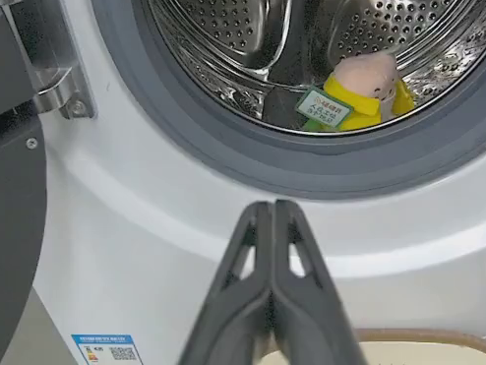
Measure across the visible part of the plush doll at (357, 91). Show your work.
Real span ~ 11.4 cm
Edges: (300, 111), (400, 78)
Span in pixels = sqrt((400 - 300)**2 + (111 - 78)**2) = 105 px
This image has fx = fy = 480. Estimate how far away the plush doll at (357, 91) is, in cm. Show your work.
Depth = focal length * real span / span in pixels = 480 * 11.4 / 105 = 52.1 cm
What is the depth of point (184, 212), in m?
0.438
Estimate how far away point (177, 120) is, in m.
0.379
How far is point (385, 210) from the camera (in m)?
0.428
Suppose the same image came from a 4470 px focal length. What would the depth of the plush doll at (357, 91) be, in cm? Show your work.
Depth = focal length * real span / span in pixels = 4470 * 11.4 / 105 = 485.3 cm
